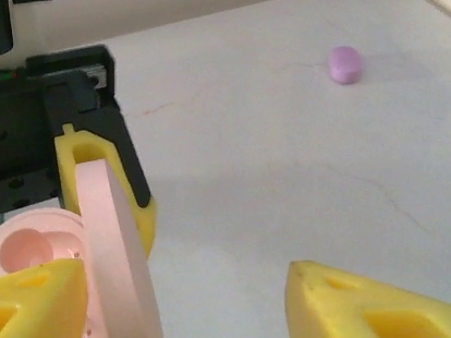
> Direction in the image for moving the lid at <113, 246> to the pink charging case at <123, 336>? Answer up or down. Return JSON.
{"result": "down"}
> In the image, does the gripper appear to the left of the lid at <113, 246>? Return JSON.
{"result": false}
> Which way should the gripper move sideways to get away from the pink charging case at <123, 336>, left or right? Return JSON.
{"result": "right"}
